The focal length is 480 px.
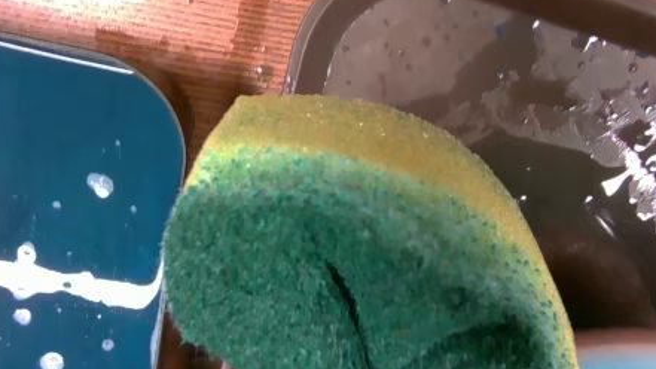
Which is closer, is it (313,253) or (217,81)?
(313,253)

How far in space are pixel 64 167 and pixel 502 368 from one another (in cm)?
16.1

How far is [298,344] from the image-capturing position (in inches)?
2.47

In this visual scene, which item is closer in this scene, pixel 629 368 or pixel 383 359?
pixel 383 359

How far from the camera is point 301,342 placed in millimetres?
63

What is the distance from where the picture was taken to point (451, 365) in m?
0.062

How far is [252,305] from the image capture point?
0.062m

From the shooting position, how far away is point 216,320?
0.212 ft

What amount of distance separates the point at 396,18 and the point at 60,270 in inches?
5.97

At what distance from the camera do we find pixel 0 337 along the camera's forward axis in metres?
0.194

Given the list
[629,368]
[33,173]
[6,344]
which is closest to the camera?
[629,368]

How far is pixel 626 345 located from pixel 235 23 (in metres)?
0.164

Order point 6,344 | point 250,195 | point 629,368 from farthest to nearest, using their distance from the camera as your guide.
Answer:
point 6,344
point 629,368
point 250,195

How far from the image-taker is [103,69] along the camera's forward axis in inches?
6.28

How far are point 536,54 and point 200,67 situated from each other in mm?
117

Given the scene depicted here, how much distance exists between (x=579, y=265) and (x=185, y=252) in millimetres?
182

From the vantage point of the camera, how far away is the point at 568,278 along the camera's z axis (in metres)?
0.196

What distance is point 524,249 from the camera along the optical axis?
0.062m

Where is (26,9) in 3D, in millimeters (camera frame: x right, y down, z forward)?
(-96, -56, 159)

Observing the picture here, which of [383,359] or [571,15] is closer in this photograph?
[383,359]

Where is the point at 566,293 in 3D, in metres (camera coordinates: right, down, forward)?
(0.101, 0.047, 0.198)

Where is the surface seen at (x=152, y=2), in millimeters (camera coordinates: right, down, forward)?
(-56, -59, 159)

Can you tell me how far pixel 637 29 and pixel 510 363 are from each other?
14.5 cm
